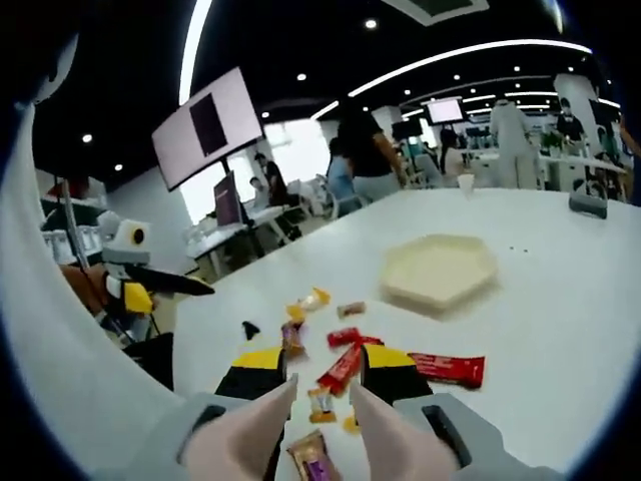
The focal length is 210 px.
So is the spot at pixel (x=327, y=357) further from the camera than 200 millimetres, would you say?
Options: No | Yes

Yes

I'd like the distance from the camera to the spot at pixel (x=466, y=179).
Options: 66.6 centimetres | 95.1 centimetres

66.6 centimetres

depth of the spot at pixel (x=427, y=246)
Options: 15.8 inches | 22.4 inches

15.8 inches

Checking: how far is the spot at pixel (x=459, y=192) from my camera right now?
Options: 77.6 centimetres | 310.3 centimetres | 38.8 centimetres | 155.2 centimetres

77.6 centimetres

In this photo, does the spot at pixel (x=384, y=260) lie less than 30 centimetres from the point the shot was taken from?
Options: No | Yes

No

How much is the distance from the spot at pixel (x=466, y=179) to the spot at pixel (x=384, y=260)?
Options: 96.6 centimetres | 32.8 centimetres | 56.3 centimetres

56.3 centimetres

